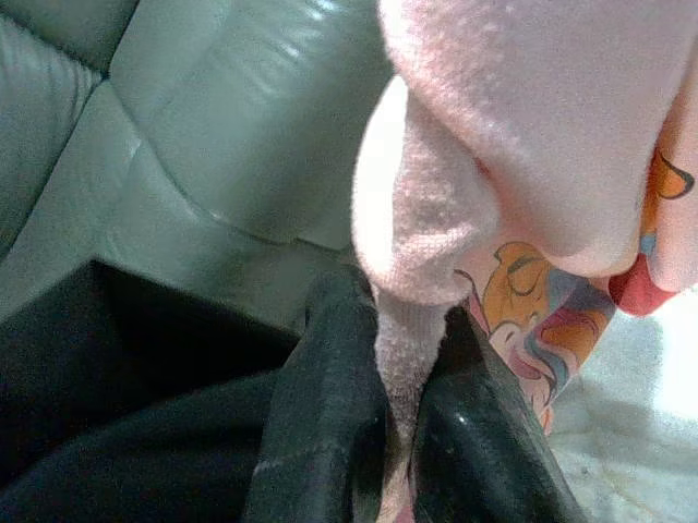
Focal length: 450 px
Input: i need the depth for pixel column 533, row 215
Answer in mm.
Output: 68 millimeters
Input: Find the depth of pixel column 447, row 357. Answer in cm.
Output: 6.5 centimeters
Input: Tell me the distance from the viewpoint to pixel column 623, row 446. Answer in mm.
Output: 617 millimeters
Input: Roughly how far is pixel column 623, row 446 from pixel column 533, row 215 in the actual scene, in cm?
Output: 70.9 centimeters
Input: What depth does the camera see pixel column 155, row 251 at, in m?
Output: 0.549 meters
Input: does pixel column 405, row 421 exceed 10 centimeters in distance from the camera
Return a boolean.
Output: False
